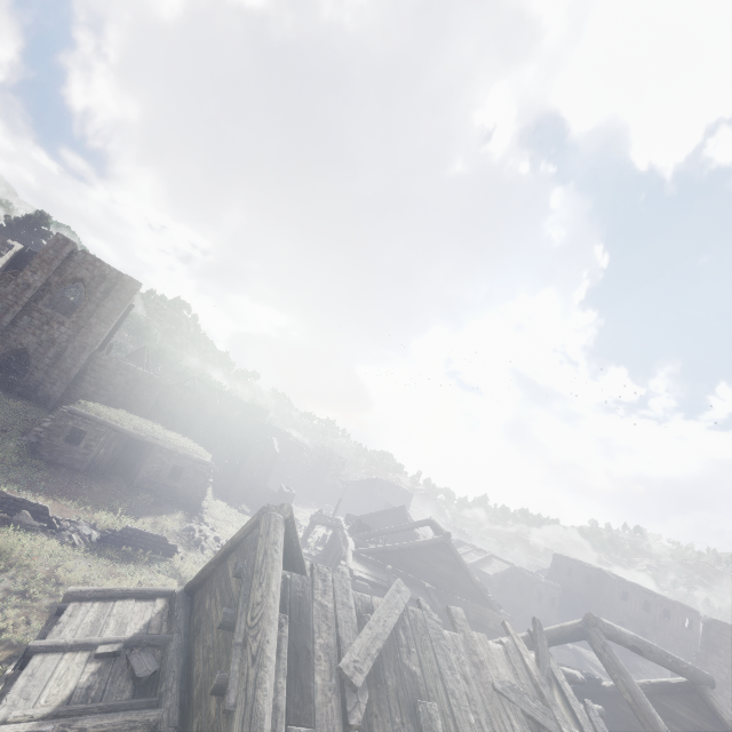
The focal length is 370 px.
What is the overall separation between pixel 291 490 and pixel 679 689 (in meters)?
29.6

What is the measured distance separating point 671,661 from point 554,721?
7.02 meters

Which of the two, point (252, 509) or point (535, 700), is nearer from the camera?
point (535, 700)

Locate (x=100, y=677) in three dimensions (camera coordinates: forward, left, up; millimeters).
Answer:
(6141, 4462, -5229)

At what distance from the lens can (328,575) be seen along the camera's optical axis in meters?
6.42

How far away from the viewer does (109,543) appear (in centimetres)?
1555

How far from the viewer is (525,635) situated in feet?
35.6

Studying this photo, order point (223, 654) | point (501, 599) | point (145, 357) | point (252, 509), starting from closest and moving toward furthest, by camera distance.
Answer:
point (223, 654), point (252, 509), point (501, 599), point (145, 357)

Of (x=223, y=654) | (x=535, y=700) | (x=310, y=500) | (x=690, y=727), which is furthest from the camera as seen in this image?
(x=310, y=500)

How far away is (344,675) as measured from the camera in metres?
4.98

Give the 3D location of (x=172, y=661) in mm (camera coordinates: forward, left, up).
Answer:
(6613, 3503, -5342)

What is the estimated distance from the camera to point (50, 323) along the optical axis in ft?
83.8

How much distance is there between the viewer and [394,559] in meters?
19.4

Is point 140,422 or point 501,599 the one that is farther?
point 501,599

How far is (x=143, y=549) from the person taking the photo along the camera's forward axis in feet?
53.2

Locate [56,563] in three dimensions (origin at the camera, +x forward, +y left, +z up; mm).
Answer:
(13086, 11062, -7054)

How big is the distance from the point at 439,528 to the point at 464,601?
11.8 feet

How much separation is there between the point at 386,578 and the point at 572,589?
104 ft

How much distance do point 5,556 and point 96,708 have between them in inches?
415

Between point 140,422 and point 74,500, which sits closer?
point 74,500

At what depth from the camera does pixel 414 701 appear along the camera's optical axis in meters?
5.30

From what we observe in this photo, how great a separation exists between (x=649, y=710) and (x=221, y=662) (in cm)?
931

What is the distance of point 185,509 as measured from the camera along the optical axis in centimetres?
2195
